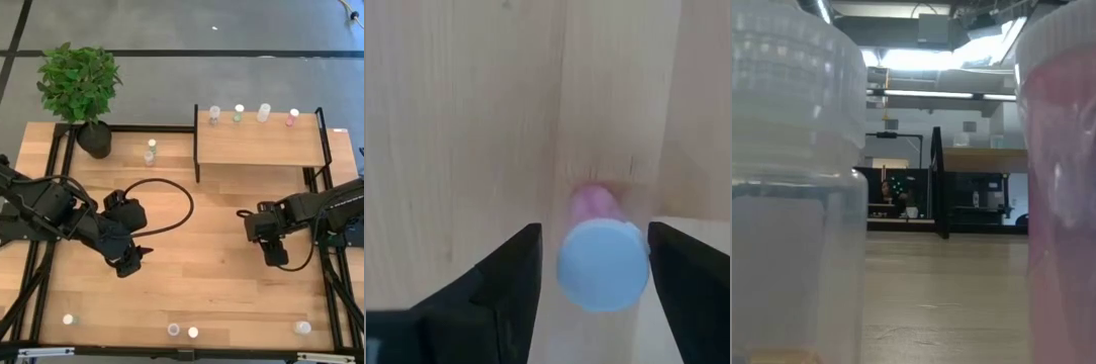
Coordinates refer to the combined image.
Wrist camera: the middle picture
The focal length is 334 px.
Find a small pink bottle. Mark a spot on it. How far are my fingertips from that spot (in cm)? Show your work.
Where the fingertips would meet: at (596, 240), depth ~ 10.9 cm
Small pink bottle: at (597, 260), depth ~ 9.6 cm
Ahead = object depth - fingertip depth = 9.6 - 10.9 = -1.3 cm
Right of the fingertips ~ -0.1 cm
Down from the fingertips ~ 0.4 cm
Total distance = sqrt(ahead**2 + right**2 + down**2) = sqrt((-1.3)**2 + (-0.1)**2 + 0.4**2) = 1.4 cm
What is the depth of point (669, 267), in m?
0.090
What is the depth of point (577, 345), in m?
0.175
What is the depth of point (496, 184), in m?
0.157
